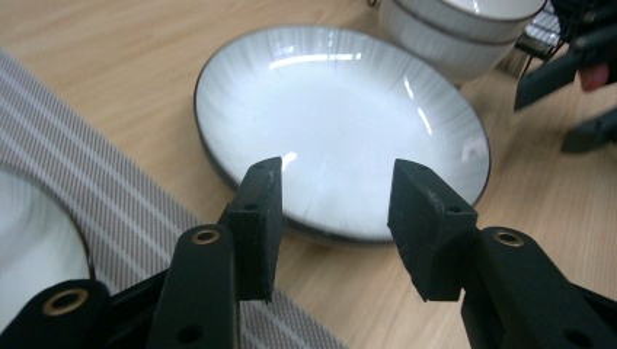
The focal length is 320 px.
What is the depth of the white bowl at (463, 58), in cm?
25.2
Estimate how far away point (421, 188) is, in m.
0.074
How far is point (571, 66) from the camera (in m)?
0.188
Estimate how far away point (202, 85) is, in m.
0.180
